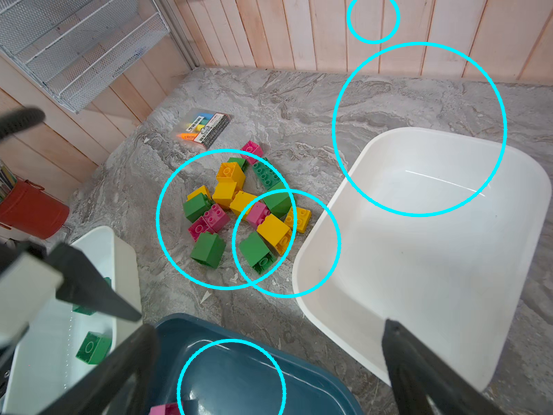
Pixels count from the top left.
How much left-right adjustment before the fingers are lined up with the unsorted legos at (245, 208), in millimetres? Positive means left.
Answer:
+30
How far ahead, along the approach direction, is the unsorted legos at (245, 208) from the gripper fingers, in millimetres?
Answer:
251
